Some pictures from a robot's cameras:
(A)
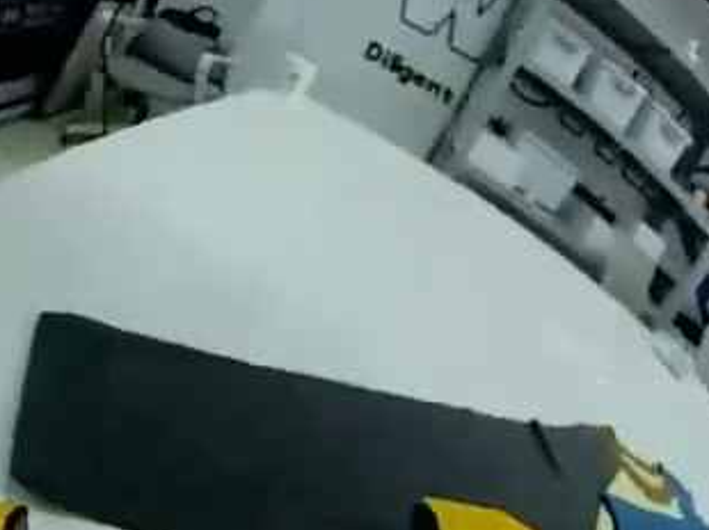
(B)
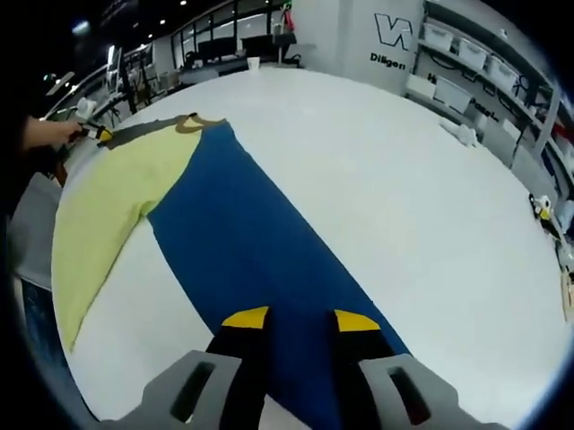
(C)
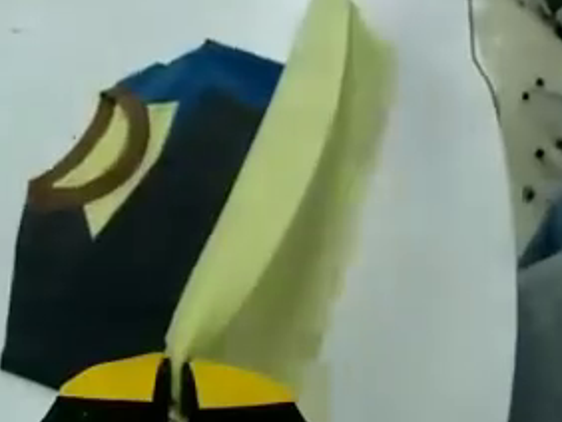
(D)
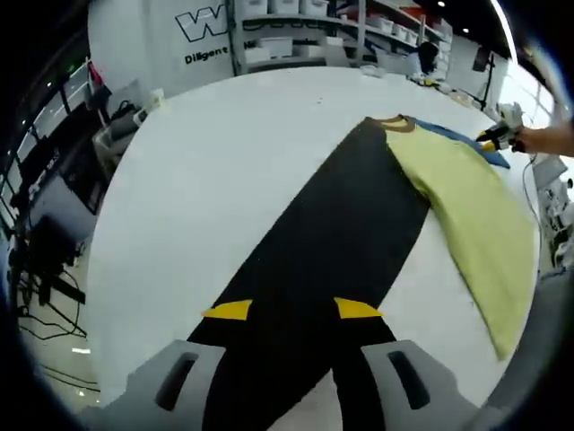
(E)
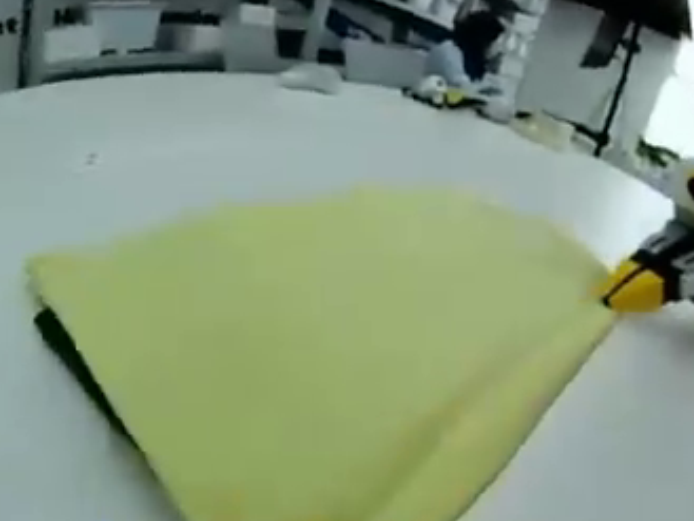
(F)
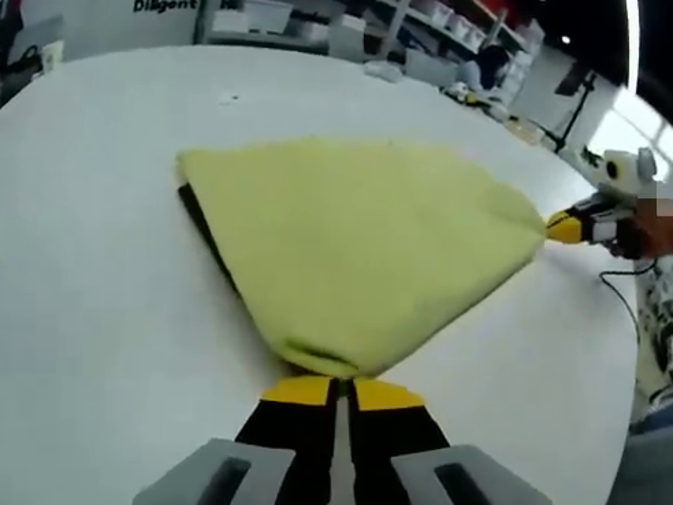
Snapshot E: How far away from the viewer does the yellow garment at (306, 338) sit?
about 7.3 in
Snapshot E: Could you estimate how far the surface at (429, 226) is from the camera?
about 13.1 in
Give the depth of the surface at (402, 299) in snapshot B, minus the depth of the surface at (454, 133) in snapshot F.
-16.6 in
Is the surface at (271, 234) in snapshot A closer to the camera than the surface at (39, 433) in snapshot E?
no
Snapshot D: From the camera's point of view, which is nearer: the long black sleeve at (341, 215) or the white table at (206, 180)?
the long black sleeve
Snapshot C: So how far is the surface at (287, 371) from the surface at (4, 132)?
about 12.3 in
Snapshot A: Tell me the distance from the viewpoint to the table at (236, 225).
about 13.3 in
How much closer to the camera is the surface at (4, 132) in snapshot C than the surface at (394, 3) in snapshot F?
54.0 in
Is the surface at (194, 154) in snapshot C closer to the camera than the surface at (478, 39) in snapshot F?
yes
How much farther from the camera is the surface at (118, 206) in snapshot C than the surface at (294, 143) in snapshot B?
2.2 in
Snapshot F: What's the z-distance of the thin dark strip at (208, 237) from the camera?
about 6.5 in
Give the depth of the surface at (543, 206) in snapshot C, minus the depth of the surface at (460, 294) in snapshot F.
62.6 in
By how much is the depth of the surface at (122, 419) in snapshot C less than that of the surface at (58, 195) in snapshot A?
6.9 in
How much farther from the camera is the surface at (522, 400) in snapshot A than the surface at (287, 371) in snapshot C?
3.5 in
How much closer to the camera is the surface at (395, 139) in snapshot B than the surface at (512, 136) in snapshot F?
26.1 in
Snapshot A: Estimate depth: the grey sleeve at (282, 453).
about 7.6 in
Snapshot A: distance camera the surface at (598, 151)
about 103.1 in
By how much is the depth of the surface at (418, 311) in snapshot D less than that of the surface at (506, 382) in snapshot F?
1.0 in
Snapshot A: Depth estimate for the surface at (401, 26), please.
about 95.4 in
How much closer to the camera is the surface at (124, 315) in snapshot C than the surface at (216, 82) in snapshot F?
4.7 in
